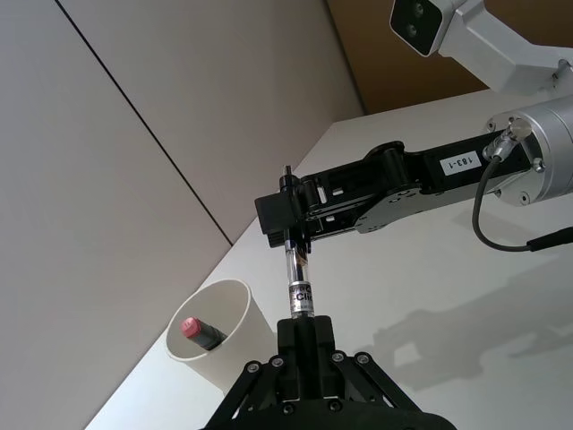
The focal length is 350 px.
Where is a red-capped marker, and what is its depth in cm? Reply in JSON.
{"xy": [195, 331], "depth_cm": 24.6}
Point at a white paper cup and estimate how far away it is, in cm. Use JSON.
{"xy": [226, 305], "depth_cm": 34.9}
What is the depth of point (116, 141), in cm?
46.8
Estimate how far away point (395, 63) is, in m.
0.832
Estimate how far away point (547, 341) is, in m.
0.286
